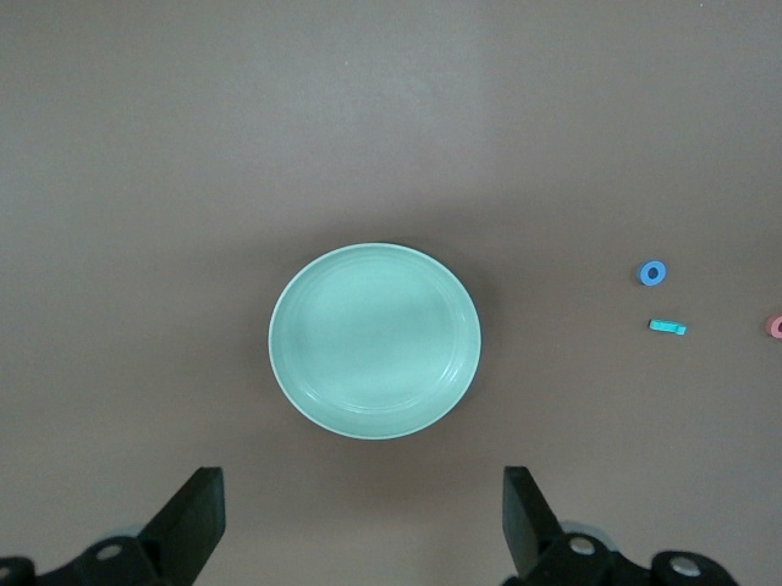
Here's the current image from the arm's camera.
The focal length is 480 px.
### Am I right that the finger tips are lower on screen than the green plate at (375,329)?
yes

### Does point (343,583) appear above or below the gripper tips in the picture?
below

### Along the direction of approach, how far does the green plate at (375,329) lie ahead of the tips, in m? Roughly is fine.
0.30

